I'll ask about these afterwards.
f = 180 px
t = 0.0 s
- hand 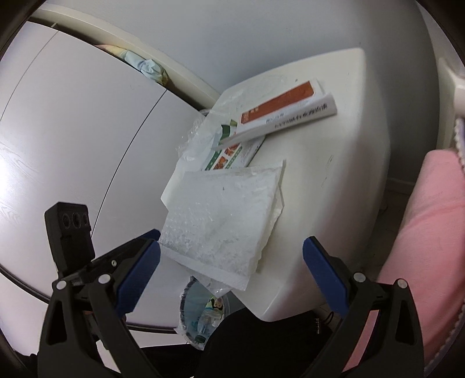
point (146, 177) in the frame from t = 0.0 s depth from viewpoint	50.2 cm
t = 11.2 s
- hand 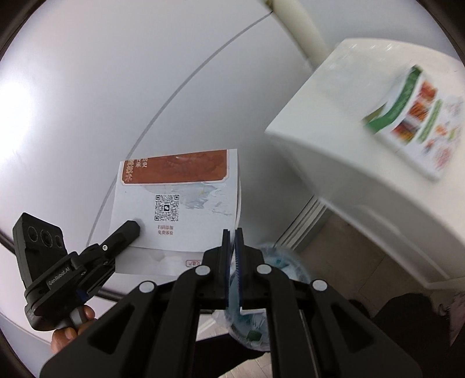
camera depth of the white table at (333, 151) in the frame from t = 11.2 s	16.0 cm
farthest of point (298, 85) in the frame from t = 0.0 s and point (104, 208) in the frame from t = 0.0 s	point (104, 208) in the frame from t = 0.0 s
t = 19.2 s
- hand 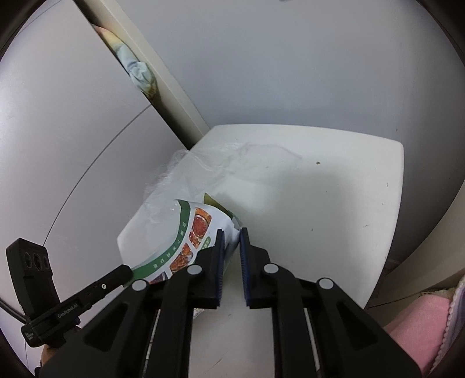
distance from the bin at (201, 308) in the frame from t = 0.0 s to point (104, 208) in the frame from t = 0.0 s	45.2 cm
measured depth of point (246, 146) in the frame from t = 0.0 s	22.0 cm
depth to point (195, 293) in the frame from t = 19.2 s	6.6 cm
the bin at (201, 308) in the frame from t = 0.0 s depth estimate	50.6 cm
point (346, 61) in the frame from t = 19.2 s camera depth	14.6 cm
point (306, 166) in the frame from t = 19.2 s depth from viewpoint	18.6 cm
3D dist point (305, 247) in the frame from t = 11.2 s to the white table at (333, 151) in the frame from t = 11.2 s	55.2 cm
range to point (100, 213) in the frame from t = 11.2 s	31.7 cm
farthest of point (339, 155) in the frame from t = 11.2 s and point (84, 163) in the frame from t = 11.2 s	point (84, 163) in the frame from t = 11.2 s
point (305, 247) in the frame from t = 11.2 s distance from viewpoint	61.9 cm
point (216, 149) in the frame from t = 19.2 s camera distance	29.9 cm
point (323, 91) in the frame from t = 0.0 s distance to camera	15.9 cm
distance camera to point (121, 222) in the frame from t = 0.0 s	48.3 cm
